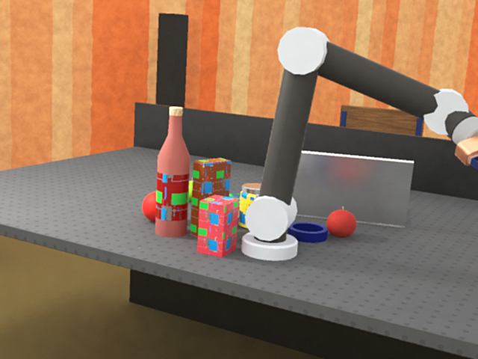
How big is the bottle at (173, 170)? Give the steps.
Physical size ≈ 30.2 cm
Endpoints: (170, 236), (176, 107)
Size in pixels = √((176 - 170)² + (236 - 107)²) = 129 px
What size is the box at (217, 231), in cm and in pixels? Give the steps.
Physical size ≈ 13.1 cm
Endpoints: (216, 255), (219, 196)
Size in pixels = √((219 - 216)² + (255 - 196)²) = 59 px
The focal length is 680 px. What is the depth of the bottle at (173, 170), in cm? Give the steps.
Depth = focal length × physical size / size in pixels = 680 × 30.2 / 129 = 159.2 cm
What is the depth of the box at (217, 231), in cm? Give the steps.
Depth = focal length × physical size / size in pixels = 680 × 13.1 / 59 = 151.0 cm
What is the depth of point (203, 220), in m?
1.47
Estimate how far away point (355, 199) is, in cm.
177.9
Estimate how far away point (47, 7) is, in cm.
442.1
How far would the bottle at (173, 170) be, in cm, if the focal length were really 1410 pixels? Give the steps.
Depth = focal length × physical size / size in pixels = 1410 × 30.2 / 129 = 330.1 cm
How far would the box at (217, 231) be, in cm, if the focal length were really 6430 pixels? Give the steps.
Depth = focal length × physical size / size in pixels = 6430 × 13.1 / 59 = 1427.7 cm
